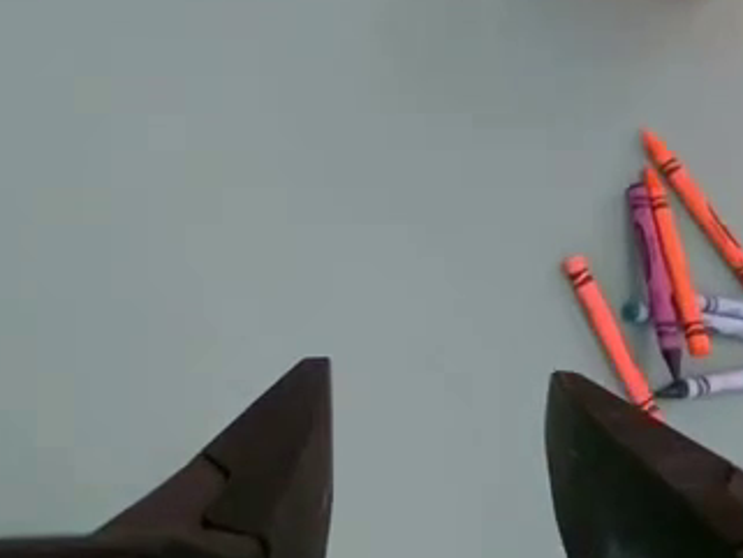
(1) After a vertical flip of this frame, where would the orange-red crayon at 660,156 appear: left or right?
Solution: right
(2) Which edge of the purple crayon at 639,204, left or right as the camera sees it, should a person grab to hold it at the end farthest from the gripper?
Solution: right
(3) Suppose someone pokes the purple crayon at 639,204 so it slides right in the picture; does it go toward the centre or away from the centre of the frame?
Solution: away from the centre
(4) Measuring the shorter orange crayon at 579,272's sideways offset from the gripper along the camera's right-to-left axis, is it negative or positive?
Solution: negative
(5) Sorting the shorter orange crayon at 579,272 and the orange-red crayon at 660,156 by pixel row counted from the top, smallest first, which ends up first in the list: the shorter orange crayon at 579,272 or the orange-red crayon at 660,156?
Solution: the orange-red crayon
